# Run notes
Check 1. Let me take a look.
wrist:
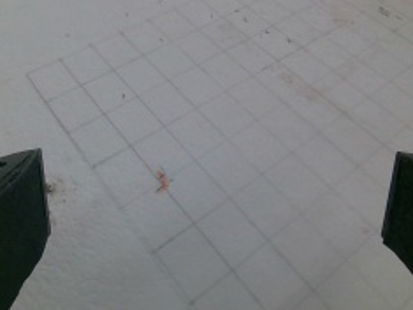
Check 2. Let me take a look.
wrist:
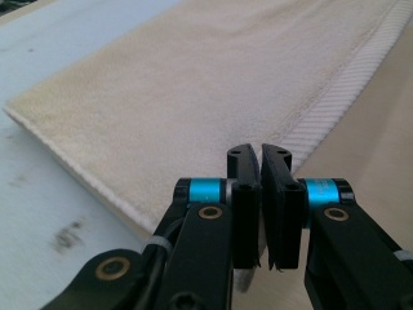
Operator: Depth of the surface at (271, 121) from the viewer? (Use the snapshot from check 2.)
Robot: roughly 22.3 centimeters
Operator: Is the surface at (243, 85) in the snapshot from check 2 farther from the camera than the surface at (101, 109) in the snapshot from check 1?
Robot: yes
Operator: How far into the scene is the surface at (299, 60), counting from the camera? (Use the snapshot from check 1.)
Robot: roughly 21.9 centimeters
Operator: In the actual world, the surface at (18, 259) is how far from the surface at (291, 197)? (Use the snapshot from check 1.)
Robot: roughly 11.8 centimeters
